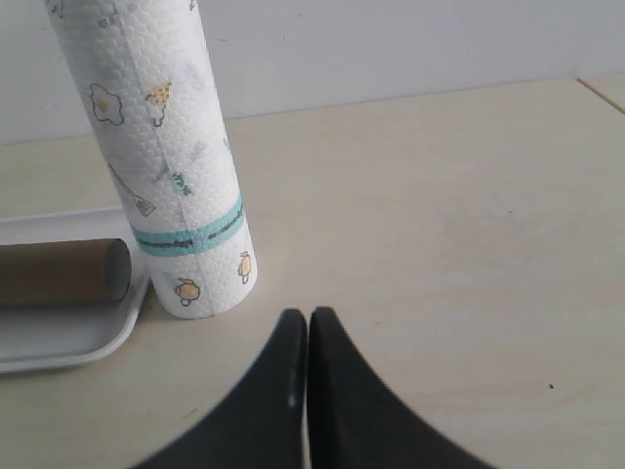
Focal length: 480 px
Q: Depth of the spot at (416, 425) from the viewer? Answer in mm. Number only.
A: 71
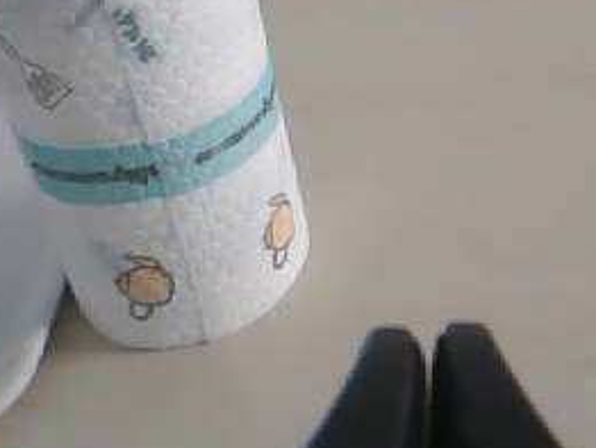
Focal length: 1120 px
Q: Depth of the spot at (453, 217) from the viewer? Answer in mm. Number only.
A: 411
